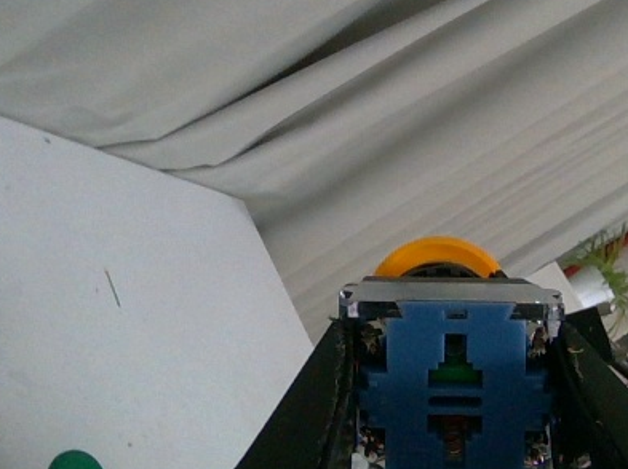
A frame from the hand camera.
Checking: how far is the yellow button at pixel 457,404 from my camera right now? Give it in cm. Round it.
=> 9
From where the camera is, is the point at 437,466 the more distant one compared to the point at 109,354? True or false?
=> False.
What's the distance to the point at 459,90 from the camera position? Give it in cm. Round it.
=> 87
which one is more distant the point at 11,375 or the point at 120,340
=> point at 120,340
